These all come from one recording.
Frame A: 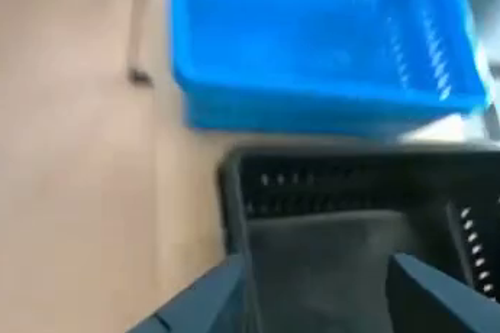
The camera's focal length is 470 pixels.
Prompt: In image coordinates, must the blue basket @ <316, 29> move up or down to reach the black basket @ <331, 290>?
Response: down

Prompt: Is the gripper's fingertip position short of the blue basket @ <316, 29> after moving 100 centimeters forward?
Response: no

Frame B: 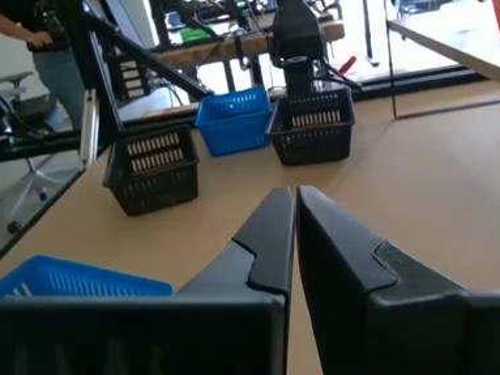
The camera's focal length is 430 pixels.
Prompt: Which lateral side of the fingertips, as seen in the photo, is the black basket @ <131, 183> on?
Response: left

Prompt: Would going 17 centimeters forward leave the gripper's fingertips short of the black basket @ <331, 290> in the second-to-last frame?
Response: yes

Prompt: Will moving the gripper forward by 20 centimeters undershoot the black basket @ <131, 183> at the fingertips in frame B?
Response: yes

